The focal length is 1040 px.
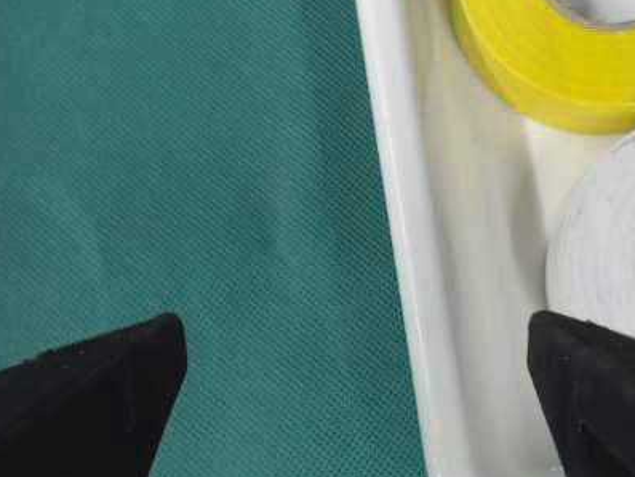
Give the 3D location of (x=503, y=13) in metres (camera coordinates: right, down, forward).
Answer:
(0.044, -0.053, 0.250)

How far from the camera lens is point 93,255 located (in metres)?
0.260

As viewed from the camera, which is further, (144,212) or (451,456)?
(144,212)

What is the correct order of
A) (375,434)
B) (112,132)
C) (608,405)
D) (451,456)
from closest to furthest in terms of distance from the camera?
(608,405), (451,456), (375,434), (112,132)

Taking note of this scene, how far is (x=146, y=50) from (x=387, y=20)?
0.250ft

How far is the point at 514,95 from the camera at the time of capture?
0.255 m

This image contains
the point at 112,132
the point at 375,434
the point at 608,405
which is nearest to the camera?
the point at 608,405

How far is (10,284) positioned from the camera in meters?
0.258

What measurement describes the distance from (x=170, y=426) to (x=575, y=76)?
127 mm

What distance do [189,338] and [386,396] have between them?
5.0cm

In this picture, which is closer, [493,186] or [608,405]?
[608,405]

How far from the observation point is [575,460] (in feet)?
0.434

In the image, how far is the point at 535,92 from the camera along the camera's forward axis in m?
0.248

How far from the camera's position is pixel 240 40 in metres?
0.273

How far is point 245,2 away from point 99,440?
176mm

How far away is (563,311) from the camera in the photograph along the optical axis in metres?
0.244

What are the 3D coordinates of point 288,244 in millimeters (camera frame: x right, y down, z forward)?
(-7, 1, 258)

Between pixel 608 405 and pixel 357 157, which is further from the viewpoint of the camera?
pixel 357 157

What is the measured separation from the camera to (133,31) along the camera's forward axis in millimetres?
275

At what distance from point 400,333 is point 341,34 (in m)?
0.080

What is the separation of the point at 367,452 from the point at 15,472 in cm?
15.3

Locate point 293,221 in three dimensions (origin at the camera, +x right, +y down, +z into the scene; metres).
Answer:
(-0.006, -0.004, 0.259)

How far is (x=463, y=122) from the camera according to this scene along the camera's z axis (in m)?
0.262
